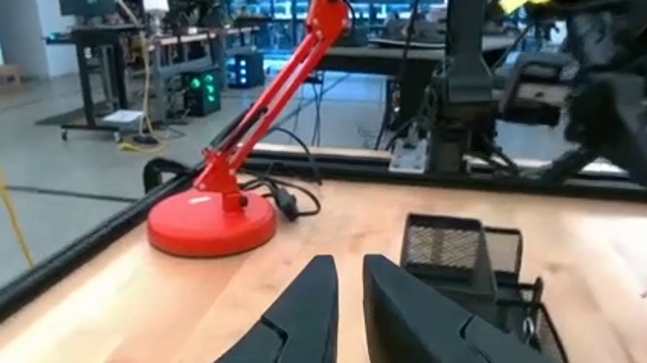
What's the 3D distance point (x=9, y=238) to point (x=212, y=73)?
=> 2.81 m
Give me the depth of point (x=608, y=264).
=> 0.50 m
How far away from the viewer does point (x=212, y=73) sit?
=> 4.77 m
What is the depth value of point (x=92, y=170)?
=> 3.30 m
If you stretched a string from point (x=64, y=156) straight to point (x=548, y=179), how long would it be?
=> 3.70 m
